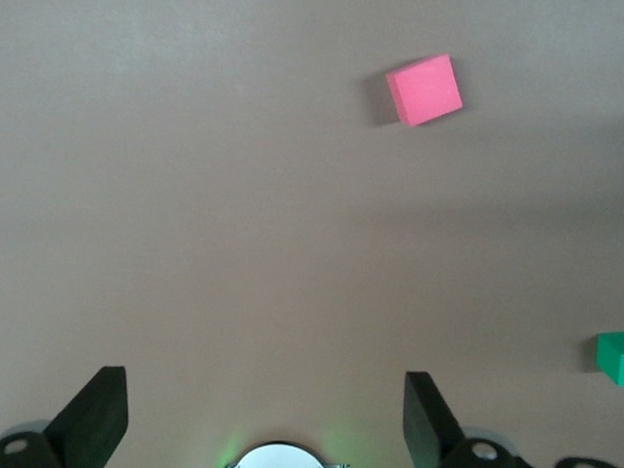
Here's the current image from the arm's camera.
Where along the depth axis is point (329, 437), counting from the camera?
about 72.7 cm
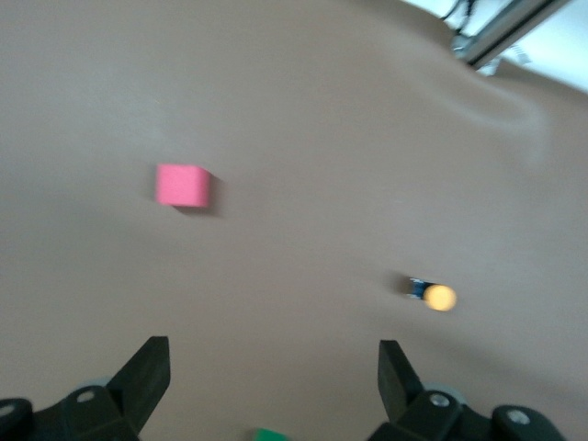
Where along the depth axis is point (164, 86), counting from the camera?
about 58.1 cm
